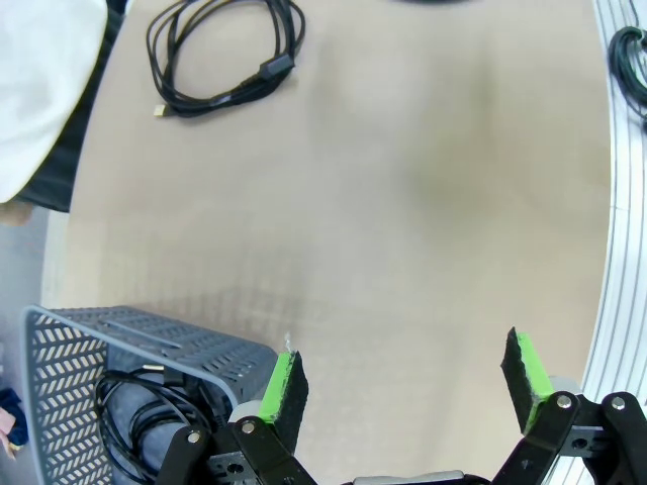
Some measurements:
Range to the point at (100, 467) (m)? 0.333 m.
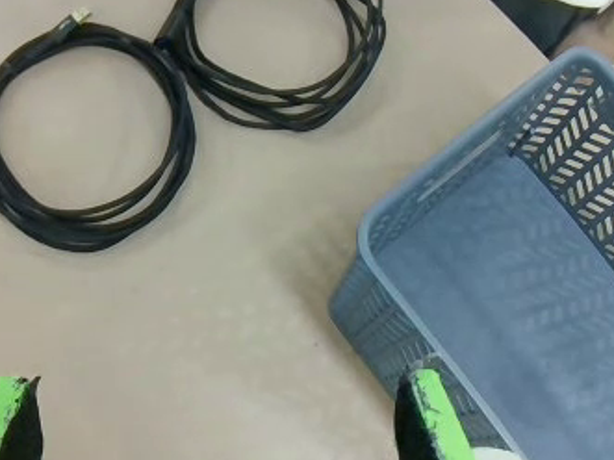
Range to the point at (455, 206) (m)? 0.486 m.
